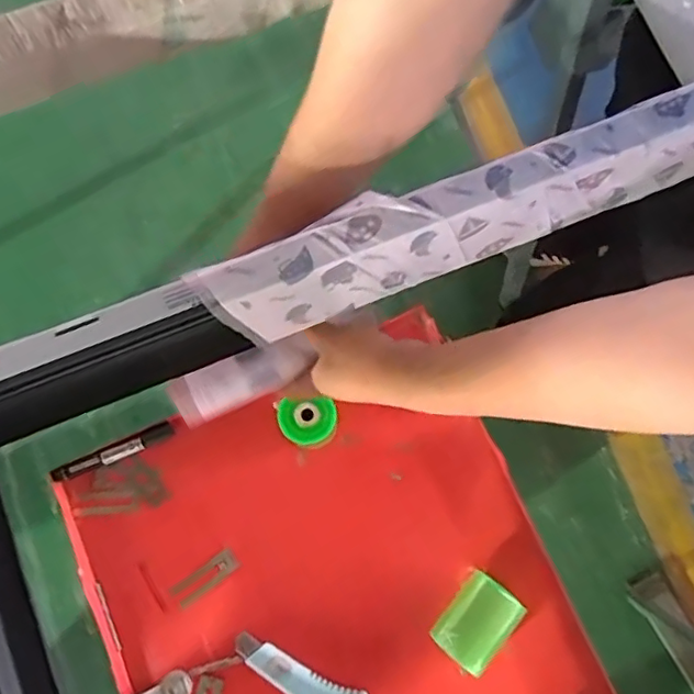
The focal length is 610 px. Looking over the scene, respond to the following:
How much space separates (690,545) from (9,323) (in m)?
1.65

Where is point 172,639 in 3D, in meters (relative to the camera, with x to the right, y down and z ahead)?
(-0.188, 0.315, 0.658)

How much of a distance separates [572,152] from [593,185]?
1.65 inches

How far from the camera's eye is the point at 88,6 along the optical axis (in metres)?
0.55

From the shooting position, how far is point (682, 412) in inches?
14.14

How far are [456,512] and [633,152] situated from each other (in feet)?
1.41

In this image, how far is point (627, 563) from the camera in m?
1.35

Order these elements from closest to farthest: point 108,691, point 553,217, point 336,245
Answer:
point 336,245
point 553,217
point 108,691

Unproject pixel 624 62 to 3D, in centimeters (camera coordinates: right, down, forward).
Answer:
(36.6, -37.7, 80.7)

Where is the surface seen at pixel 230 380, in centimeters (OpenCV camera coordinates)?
(-10.0, 2.9, 52.2)

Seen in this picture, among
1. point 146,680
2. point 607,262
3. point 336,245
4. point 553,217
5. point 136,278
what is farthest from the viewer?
point 136,278

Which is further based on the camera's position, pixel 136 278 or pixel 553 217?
pixel 136 278

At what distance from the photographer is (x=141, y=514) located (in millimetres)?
697

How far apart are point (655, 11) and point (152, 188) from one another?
1.33 meters

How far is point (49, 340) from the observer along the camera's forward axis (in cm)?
40.2

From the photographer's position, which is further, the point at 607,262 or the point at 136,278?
the point at 136,278

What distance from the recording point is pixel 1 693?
378mm

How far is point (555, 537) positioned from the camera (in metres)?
1.39

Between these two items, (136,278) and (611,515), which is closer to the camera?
(611,515)

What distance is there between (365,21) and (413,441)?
46.2 centimetres

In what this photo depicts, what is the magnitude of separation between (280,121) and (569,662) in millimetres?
1456

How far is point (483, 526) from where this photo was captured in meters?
0.70

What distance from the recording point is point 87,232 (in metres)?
1.56
